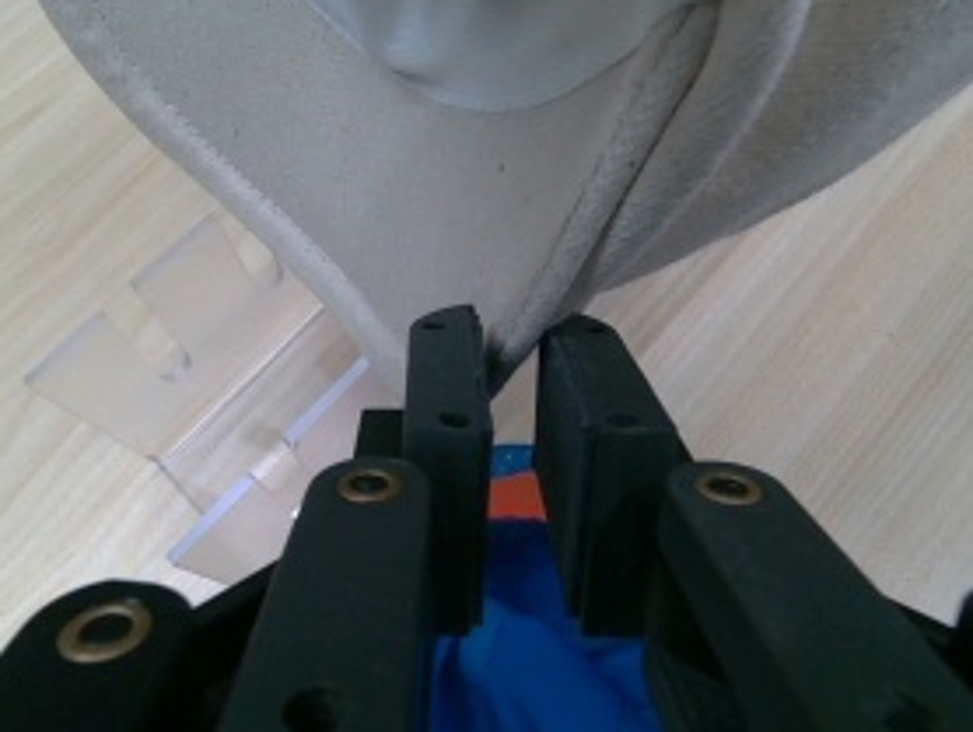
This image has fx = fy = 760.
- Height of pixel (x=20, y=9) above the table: 0.0 cm
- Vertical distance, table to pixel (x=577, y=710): 3.4 cm
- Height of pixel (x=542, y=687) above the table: 3.4 cm
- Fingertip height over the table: 12.1 cm
